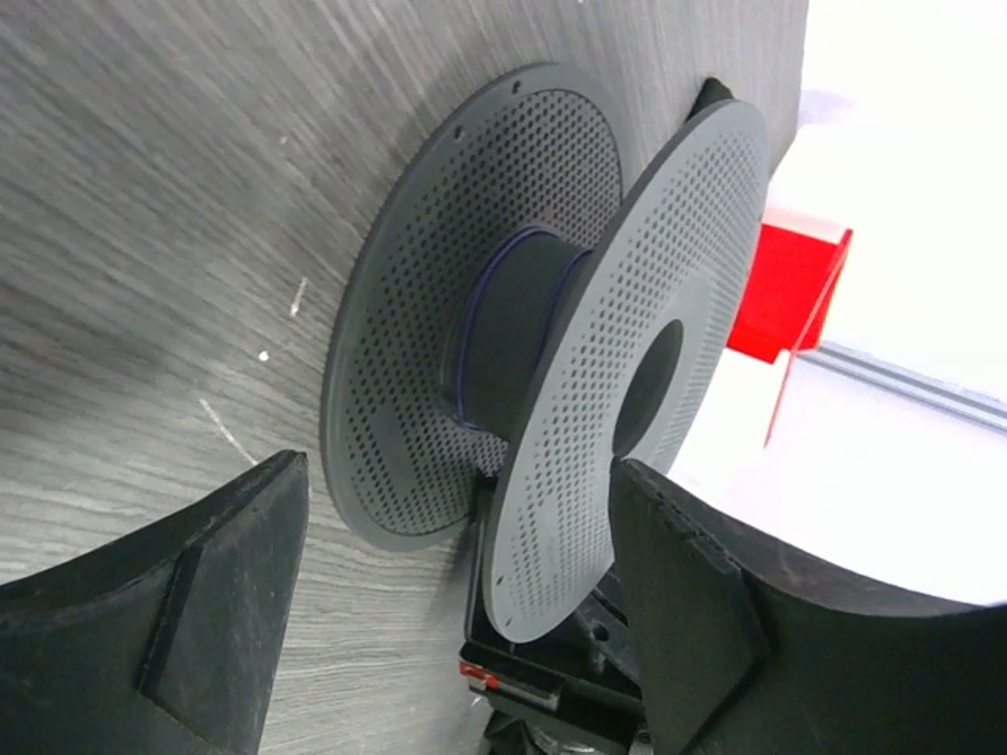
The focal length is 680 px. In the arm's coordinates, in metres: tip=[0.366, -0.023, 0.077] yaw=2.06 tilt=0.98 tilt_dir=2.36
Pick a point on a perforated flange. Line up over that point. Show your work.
Perforated flange: at (520, 165)
Where the gripper would land: (266, 371)
Offset right in the picture ≈ 0.117 m
Offset up in the picture ≈ 0.024 m
Picture right, in the arm's axes = (cos(yaw), sin(yaw)) = (cos(2.06), sin(2.06)) = (-0.470, 0.883)
Picture up, in the arm's axes = (-sin(yaw), cos(yaw)) = (-0.883, -0.470)
Move = offset right × picture right + offset up × picture up = 0.117 × (-0.470, 0.883) + 0.024 × (-0.883, -0.470) = (-0.076, 0.092) m
Goal = tip + move = (0.366, -0.023) + (-0.076, 0.092) = (0.290, 0.069) m
Distance to move = √((-0.076)² + 0.092²) = 0.119 m
Lined up before the move (within 0.02 m)? 0.119 ≥ 0.02, so no
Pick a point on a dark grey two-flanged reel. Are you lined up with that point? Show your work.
Dark grey two-flanged reel: at (548, 287)
Where the gripper would land: (266, 371)
Offset right in the picture ≈ 0.098 m
Offset up in the picture ≈ -0.008 m, ignoring height (the point only appears above the landing spot because of the viewpoint)
Picture right, in the arm's axes = (cos(yaw), sin(yaw)) = (cos(2.06), sin(2.06)) = (-0.470, 0.883)
Picture up, in the arm's axes = (-sin(yaw), cos(yaw)) = (-0.883, -0.470)
Move = offset right × picture right + offset up × picture up = 0.098 × (-0.470, 0.883) + (-0.008) × (-0.883, -0.470) = (-0.039, 0.090) m
Goal = tip + move = (0.366, -0.023) + (-0.039, 0.090) = (0.327, 0.067) m
Distance to move = √((-0.039)² + 0.090²) = 0.098 m
Lined up (within 0.02 m)? 0.098 ≥ 0.02, so no
